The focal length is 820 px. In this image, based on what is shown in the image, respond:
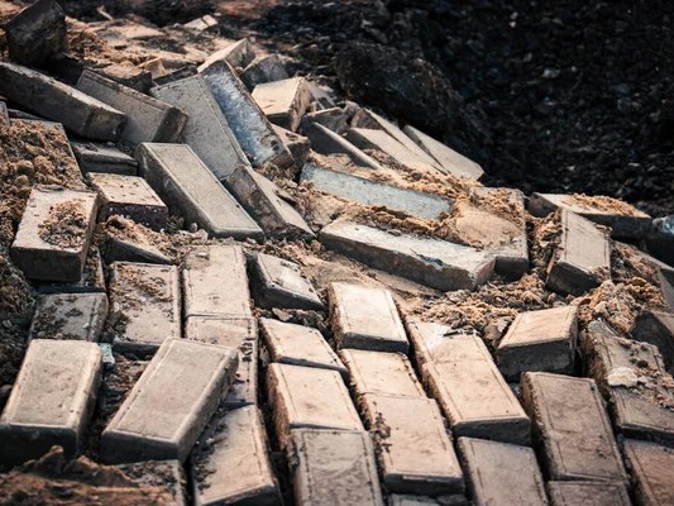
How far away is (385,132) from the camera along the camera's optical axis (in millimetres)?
6715

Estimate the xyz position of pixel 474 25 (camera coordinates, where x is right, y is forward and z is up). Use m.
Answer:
(1.55, 9.26, 2.56)

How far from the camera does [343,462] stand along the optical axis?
3058 mm

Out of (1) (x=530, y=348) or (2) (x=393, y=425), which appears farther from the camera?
(1) (x=530, y=348)

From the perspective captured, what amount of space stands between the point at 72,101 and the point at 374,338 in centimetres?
251

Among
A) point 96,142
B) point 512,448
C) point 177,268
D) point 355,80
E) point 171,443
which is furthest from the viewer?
point 355,80

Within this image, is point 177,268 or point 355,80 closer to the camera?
point 177,268

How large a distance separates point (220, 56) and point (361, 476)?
4527 mm

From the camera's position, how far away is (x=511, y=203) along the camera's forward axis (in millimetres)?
5432

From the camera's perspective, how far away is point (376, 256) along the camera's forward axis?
187 inches

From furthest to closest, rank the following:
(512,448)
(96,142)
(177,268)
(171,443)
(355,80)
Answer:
1. (355,80)
2. (96,142)
3. (177,268)
4. (512,448)
5. (171,443)

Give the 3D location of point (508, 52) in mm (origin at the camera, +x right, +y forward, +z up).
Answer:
(1888, 9012, 2201)

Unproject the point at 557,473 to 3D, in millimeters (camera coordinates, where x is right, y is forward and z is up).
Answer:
(890, 3323, -893)

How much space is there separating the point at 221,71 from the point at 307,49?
2341 millimetres

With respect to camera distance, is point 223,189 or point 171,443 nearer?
point 171,443

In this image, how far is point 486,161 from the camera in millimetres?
7718

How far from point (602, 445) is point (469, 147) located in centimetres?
458

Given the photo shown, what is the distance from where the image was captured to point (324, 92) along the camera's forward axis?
7073 millimetres

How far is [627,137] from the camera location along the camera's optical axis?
26.1ft

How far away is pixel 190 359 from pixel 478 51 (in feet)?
21.9

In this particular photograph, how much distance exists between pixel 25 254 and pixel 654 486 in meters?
2.86

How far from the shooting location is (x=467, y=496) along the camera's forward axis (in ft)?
10.4

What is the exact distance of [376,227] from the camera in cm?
496
